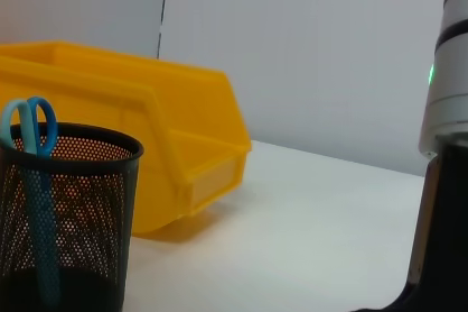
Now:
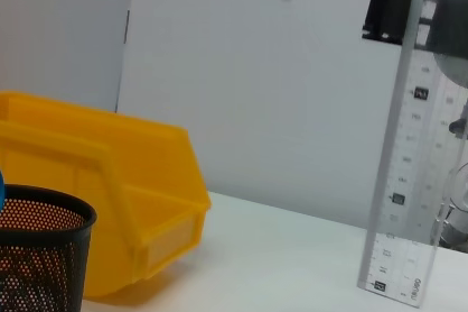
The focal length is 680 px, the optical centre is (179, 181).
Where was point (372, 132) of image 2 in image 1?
[415, 76]
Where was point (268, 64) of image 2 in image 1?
[309, 10]
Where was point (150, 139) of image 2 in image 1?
[192, 84]
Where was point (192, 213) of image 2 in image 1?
[233, 155]
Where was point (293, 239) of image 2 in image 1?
[334, 183]
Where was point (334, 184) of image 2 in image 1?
[375, 129]
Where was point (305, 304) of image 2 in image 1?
[344, 242]
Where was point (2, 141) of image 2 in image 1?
[52, 86]
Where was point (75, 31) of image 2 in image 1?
out of view
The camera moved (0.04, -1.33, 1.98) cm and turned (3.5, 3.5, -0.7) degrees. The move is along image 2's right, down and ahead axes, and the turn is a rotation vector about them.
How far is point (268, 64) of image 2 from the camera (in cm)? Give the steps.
In image 1: (309, 10)
Lens distortion: small
Corrected for the turn = (309, 10) rotated by (-3.5, -3.5, 0.7) degrees = (267, 56)
Shift in y = 56 - 64 = -8 px, too small to triangulate
Depth ≈ 86.2 cm
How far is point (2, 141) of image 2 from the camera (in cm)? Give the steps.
In image 1: (52, 86)
Lens distortion: small
Corrected for the turn = (52, 86) rotated by (-3.5, -3.5, 0.7) degrees = (10, 125)
Shift in y = 125 - 141 = -16 px
Pixels from centre = 125 - 181 = -56 px
Depth = (focal length · move down - pixels from centre · move ahead) / shift = (680 · (-1.33) - (-56) · 1.98) / (-16) = (-904.4 - (-110.88)) / (-16) = -793.52 / (-16) = 49.6 cm
